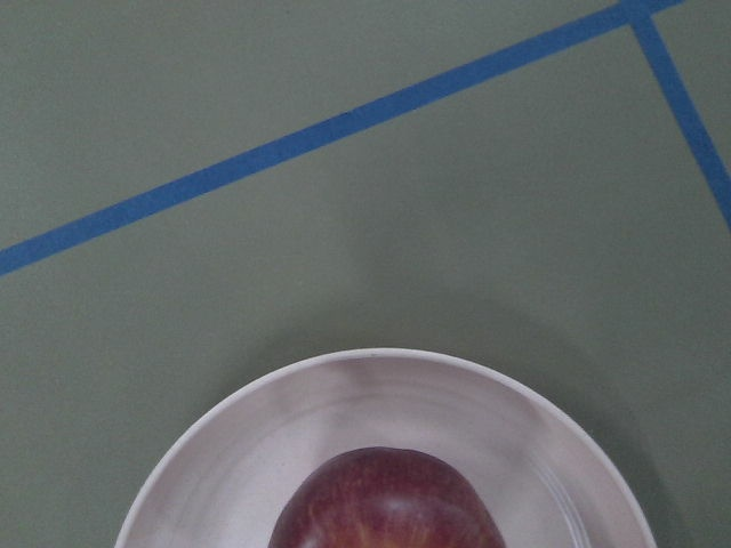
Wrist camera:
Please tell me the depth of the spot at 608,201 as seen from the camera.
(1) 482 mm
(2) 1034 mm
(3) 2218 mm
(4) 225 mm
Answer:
(4)
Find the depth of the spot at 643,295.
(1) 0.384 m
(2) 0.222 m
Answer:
(2)
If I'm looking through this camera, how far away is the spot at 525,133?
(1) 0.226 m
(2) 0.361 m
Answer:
(1)
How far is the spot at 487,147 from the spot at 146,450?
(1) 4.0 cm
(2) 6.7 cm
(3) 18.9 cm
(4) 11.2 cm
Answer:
(3)
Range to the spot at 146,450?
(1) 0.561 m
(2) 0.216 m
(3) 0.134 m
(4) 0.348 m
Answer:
(2)
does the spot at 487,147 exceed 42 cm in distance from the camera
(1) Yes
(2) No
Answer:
(2)
